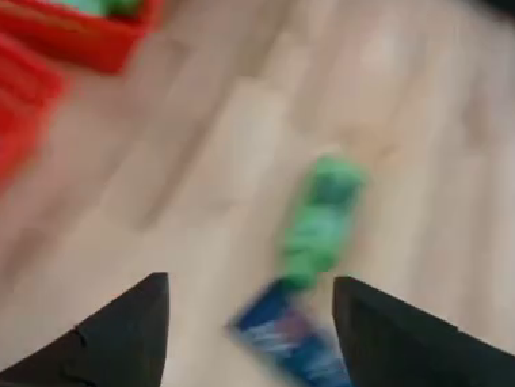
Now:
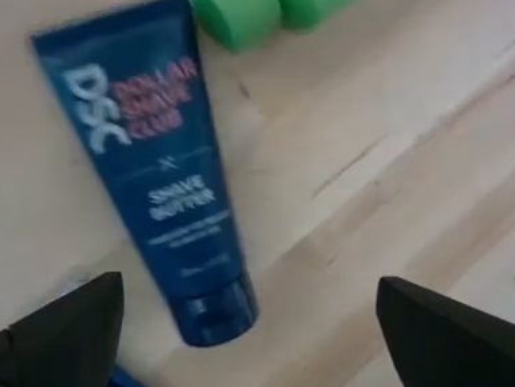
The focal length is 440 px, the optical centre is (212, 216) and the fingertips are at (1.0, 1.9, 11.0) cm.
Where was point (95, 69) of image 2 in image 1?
[268, 323]
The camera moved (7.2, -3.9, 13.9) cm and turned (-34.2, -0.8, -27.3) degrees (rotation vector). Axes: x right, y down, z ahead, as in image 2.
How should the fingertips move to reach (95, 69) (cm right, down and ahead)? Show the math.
In image 1: (268, 323)
Lens distortion: small
With the camera's turn undone = (268, 323) rotated by (34.2, 0.8, 27.3) degrees = (283, 78)
Shift in x = 283 - 95 = 188 px
Pixels from centre = 283 - 212 = 71 px
Depth = (focal length · move right - pixels from centre · move ahead) / shift = (440 · 7.2 - 71 · 13.9) / 188 = (3168 - 986.9) / 188 = 2181.1 / 188 = 11.6 cm
Right of the camera = (x - centre x) · depth / focal length = (95 - 212) · 11.6 / 440 = -3.1 cm
Down from the camera = (y - centre y) · depth / focal length = (69 - 216) · 11.6 / 440 = -3.9 cm
Offset = (right, down, depth) - fingertips = (-3.1, -3.9, 11.6) - (1.0, 1.9, 11.0) = (-4.1, -5.8, 0.6) cm
Between the fingers? no
